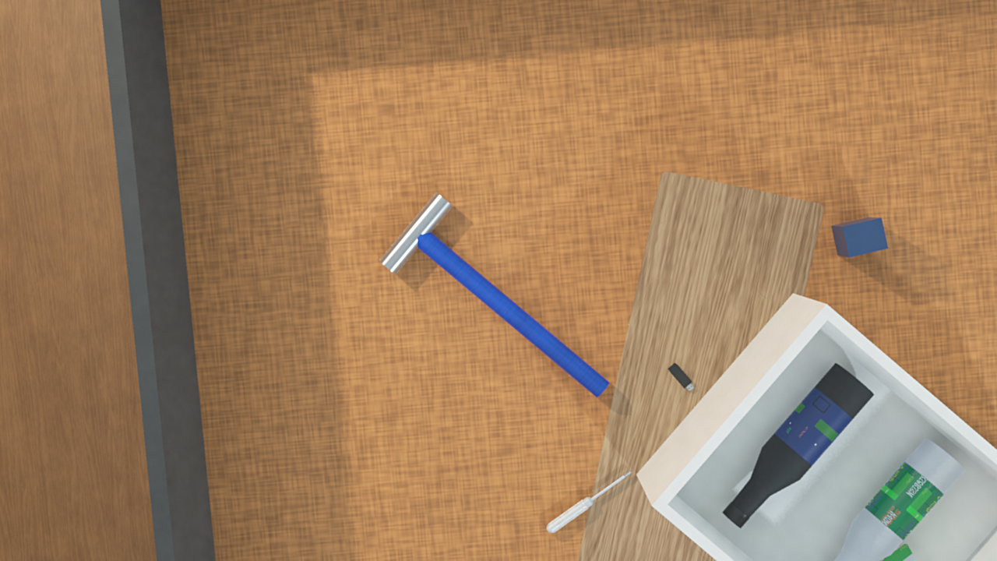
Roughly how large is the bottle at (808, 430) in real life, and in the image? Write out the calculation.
Physical size ≈ 23.1 cm
Endpoints: (731, 521), (855, 377)
Size in the image = √((855 - 731)² + (521 - 377)²) = 190 px
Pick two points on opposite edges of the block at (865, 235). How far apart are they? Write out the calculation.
Physical size ≈ 5.8 cm
Endpoints: (835, 242), (884, 231)
Size in the image = √((884 - 835)² + (242 - 231)²) = 50 px
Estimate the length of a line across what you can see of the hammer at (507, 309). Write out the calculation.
Physical size ≈ 31.6 cm
Endpoints: (407, 226), (604, 390)
Size in the image = √((604 - 407)² + (390 - 226)²) = 256 px
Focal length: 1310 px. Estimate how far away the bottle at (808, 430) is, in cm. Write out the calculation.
Depth = focal length × physical size / size in the image = 1310 × 23.1 / 190 = 159.3 cm
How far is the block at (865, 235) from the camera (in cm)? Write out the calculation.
Depth = focal length × physical size / size in the image = 1310 × 5.8 / 50 = 152.0 cm
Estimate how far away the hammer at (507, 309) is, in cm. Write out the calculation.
Depth = focal length × physical size / size in the image = 1310 × 31.6 / 256 = 161.7 cm
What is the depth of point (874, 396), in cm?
164.6
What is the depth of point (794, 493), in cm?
165.4
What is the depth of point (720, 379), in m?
1.64
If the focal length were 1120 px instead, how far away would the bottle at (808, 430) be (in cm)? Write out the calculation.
Depth = focal length × physical size / size in the image = 1120 × 23.1 / 190 = 136.2 cm
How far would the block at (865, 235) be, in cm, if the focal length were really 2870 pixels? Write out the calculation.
Depth = focal length × physical size / size in the image = 2870 × 5.8 / 50 = 332.9 cm
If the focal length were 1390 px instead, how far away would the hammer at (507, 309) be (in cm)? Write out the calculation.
Depth = focal length × physical size / size in the image = 1390 × 31.6 / 256 = 171.6 cm
